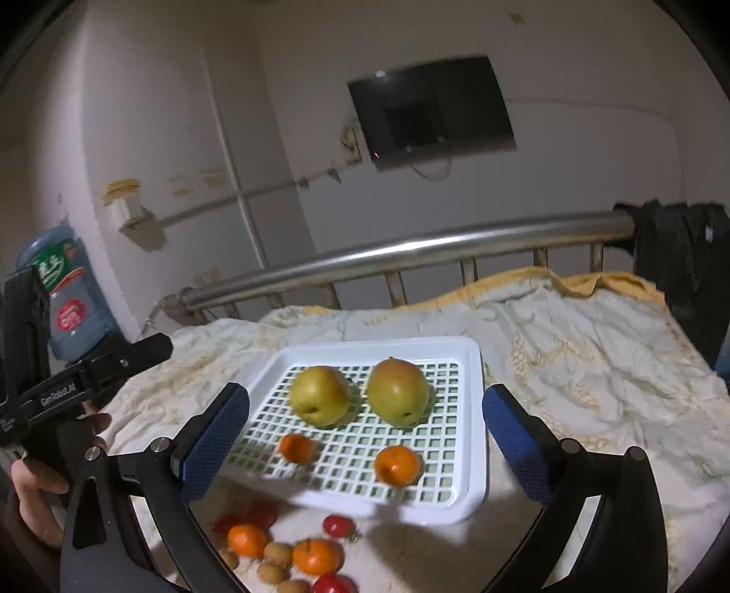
**A scanner reads this picture one horizontal line at a time, beginning with the top line. Which of the yellow-green fruit seen at (396, 387) or the red tomato seen at (336, 526) does it reach first? Return JSON.**
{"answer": "the yellow-green fruit"}

**Would the yellow-green fruit seen at (396, 387) need a longer hook than the red tomato seen at (336, 526) to pull it in to the camera? Return JSON.**
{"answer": "yes"}

**With focus locked on the red tomato seen at (336, 526), does the yellow-green fruit seen at (396, 387) sit in front of the focus or behind the focus? Return JSON.**
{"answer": "behind the focus"}

